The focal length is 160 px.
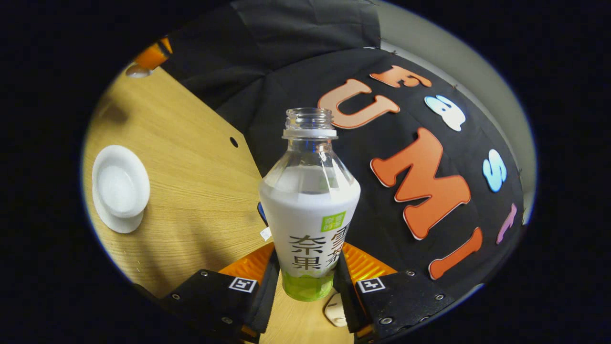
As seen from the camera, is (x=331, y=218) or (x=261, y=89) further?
(x=261, y=89)

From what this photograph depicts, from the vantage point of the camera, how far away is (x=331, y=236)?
7.3 cm

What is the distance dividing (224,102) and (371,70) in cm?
82.3

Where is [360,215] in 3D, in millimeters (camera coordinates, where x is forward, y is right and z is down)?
(438, 167, 137)

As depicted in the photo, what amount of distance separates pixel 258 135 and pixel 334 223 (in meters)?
0.669

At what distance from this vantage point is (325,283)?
0.329 feet

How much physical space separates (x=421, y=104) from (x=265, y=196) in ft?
2.497

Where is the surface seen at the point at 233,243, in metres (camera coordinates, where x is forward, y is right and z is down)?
(0.272, -0.157, 0.164)

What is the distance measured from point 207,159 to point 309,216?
42.0 cm

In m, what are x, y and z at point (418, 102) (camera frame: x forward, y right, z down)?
(0.470, 0.504, -0.378)

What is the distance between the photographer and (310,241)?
7.1 centimetres

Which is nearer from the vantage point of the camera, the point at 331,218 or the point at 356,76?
the point at 331,218

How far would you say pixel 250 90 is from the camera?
0.637 m

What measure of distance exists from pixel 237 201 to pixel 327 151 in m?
0.385

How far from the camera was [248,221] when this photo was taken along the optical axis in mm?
377

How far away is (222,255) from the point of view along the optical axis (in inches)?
8.67

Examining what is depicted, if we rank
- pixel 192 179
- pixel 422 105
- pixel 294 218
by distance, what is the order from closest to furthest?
pixel 294 218 < pixel 192 179 < pixel 422 105

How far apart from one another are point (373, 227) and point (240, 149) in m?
0.610

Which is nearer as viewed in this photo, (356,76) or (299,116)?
(299,116)

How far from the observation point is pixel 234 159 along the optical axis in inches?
20.19

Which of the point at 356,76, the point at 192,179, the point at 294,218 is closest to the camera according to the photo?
the point at 294,218

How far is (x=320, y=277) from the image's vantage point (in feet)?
0.301

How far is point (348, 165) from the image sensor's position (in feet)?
1.605
